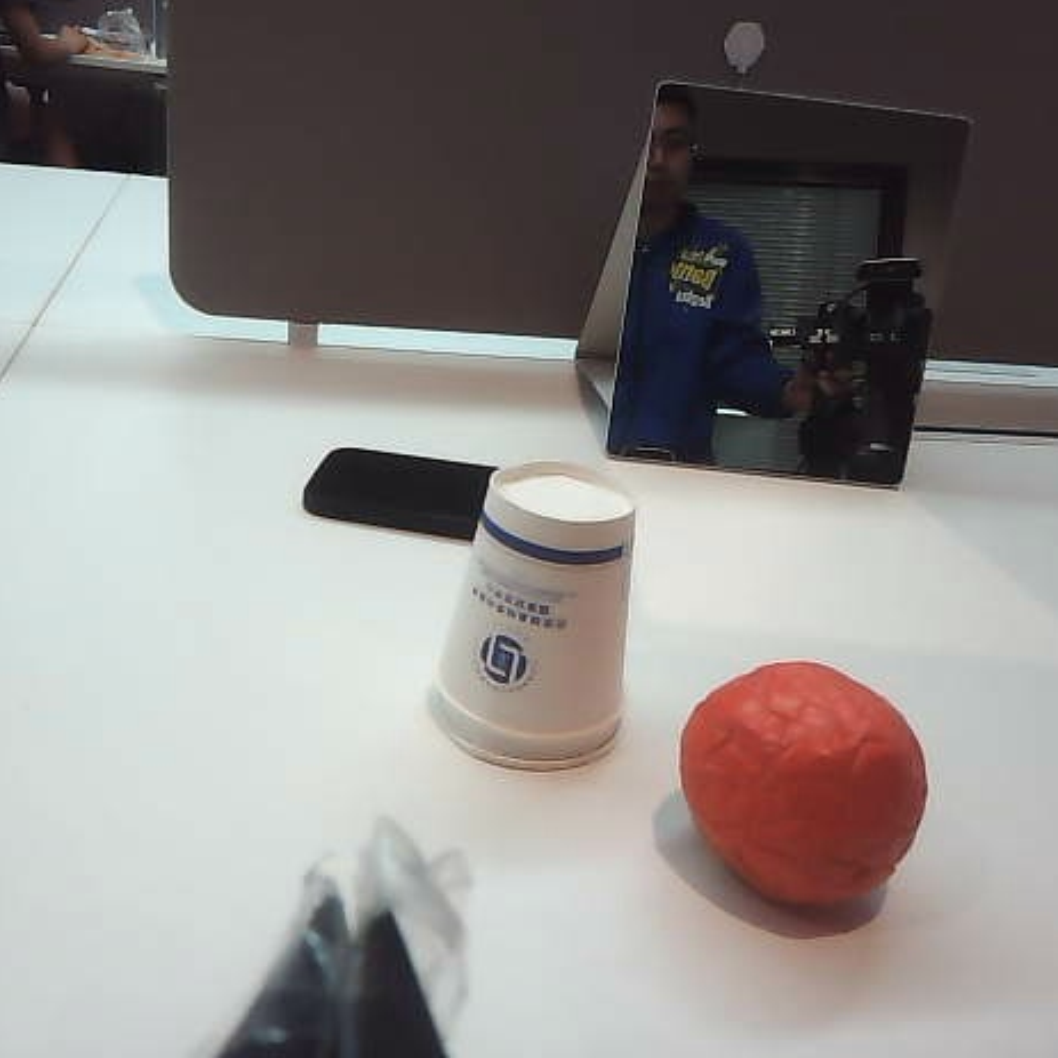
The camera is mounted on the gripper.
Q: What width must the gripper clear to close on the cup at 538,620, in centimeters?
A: about 6.1 centimeters
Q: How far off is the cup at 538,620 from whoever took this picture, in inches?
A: about 14.3 inches
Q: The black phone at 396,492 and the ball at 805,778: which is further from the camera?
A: the black phone
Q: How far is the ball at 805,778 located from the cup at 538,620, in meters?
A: about 0.102 meters
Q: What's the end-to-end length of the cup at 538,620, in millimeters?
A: about 114 millimeters
